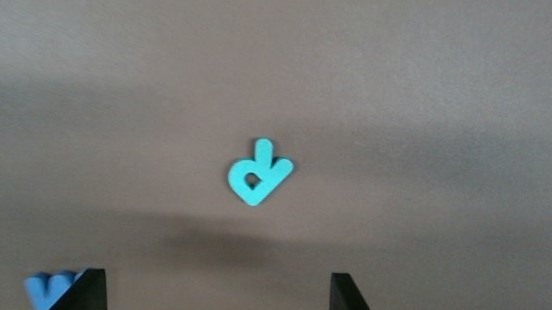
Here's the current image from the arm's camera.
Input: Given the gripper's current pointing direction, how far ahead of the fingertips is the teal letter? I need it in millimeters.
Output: 55
